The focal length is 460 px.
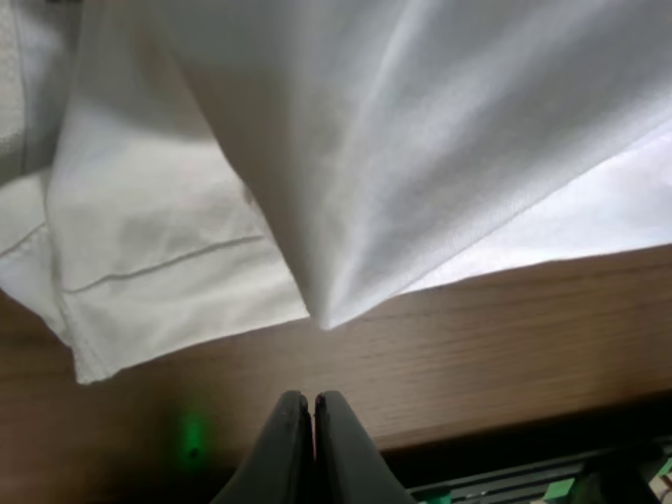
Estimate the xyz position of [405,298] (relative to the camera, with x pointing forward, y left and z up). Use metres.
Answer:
(0.176, -0.026, -0.018)

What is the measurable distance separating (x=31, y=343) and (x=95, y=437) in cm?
6.7

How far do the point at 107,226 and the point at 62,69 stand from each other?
38mm

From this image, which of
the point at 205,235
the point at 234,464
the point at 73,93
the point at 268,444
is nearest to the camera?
the point at 268,444

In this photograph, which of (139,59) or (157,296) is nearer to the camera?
(139,59)

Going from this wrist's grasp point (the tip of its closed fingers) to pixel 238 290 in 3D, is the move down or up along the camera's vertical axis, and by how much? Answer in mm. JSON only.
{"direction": "up", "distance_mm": 22}

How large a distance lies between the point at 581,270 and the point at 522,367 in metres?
0.06

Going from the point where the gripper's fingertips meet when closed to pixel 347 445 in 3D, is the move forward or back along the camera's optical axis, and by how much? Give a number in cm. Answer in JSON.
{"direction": "back", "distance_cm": 2.7}

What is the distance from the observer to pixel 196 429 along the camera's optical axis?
0.687ft

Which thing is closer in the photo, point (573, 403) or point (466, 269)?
point (466, 269)

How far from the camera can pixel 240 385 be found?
19.3cm

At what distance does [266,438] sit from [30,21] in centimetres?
9.9

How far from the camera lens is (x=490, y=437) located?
0.26 metres

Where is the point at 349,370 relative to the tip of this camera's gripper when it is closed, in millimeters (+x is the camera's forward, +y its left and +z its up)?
(105, -12, -18)

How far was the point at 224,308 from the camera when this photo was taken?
14.8 centimetres

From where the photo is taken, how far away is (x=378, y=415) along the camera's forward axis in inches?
9.00

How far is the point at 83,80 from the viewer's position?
92mm

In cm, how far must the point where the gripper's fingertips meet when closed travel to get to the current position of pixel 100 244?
6.8

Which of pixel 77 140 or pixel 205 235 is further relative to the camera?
pixel 205 235

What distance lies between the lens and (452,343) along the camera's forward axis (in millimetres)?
201

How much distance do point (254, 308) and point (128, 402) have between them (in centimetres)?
8.4

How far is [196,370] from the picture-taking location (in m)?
0.18

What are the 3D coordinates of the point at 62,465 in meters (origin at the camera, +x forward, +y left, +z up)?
(0.210, 0.132, -0.103)

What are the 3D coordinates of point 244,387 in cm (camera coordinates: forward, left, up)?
(19.4, 4.0, -5.8)

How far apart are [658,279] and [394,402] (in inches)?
4.98

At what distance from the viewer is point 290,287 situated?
0.486ft

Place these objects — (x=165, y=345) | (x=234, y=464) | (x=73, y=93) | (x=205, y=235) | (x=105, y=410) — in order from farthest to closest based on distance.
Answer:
(x=234, y=464)
(x=105, y=410)
(x=165, y=345)
(x=205, y=235)
(x=73, y=93)
